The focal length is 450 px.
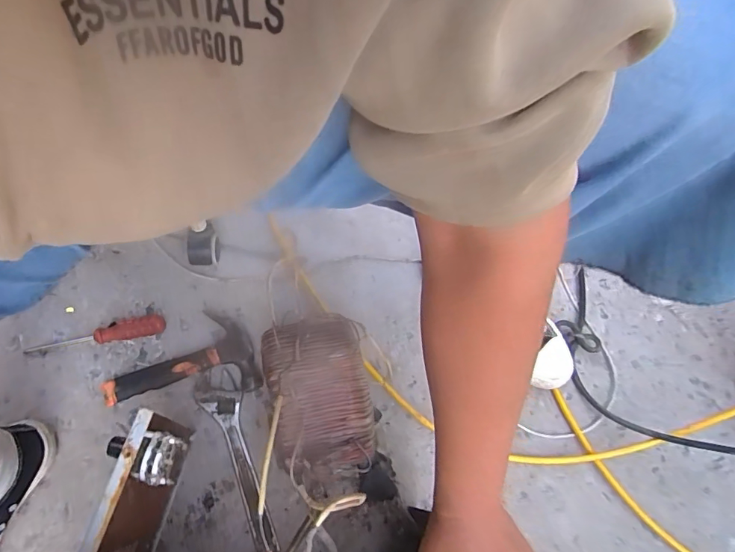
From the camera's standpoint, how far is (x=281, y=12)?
0.161 m

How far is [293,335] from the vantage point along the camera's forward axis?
18.79 inches

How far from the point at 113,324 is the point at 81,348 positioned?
0.174ft

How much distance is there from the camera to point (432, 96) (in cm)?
17.4

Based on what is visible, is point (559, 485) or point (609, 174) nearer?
point (609, 174)

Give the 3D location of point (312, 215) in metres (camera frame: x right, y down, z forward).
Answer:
(-0.091, -0.098, 0.725)

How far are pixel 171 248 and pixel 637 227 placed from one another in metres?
0.587

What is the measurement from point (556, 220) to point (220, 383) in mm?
490

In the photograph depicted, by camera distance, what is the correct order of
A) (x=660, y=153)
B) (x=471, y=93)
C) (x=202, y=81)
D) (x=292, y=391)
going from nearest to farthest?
(x=471, y=93)
(x=202, y=81)
(x=660, y=153)
(x=292, y=391)

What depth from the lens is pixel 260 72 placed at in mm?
175

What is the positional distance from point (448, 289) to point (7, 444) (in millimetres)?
522

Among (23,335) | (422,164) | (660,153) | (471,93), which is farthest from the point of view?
(23,335)

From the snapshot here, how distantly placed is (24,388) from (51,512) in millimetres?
163

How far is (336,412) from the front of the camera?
0.457 meters

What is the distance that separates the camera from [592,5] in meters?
0.158

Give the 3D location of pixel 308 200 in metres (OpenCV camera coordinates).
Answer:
(-0.056, -0.070, 0.414)

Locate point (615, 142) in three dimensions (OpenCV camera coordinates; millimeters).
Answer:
(137, -75, 267)

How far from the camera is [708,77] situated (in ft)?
0.758

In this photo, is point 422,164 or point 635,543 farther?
point 635,543

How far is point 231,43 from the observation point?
172 mm

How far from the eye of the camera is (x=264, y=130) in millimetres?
192

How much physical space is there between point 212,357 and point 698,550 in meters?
0.651
